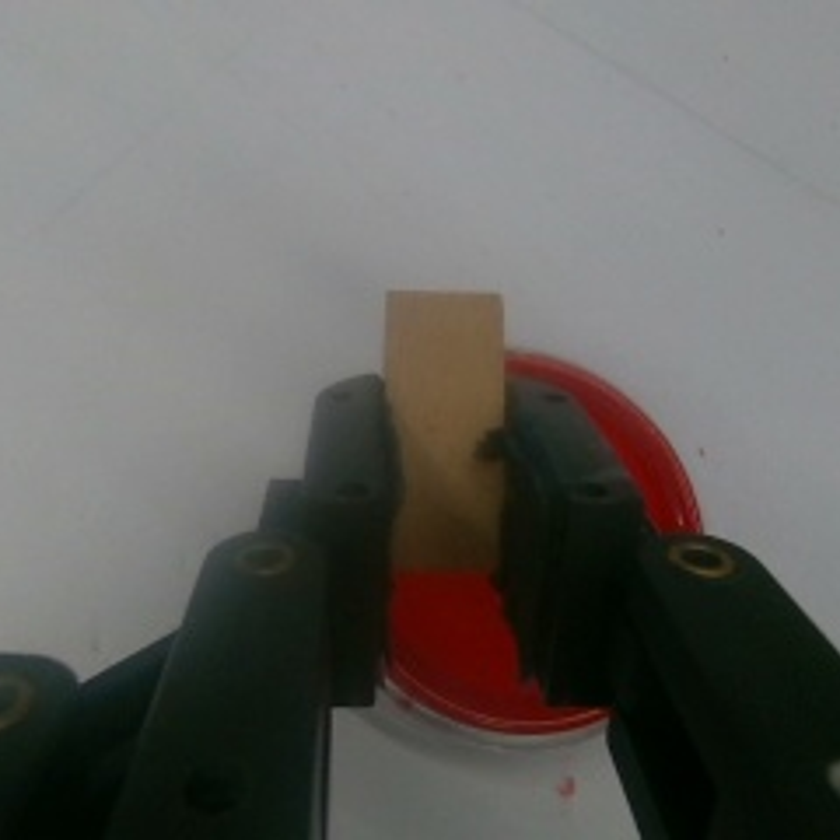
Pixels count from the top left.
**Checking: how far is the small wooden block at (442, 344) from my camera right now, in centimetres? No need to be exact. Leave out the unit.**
10

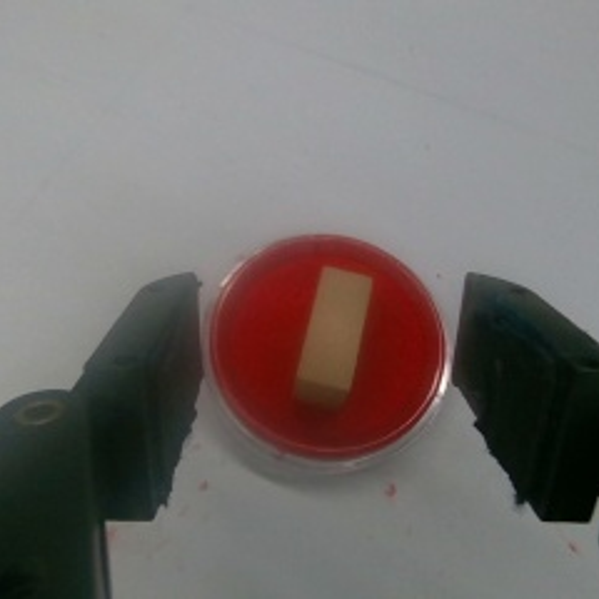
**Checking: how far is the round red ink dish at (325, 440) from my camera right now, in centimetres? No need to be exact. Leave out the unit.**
16

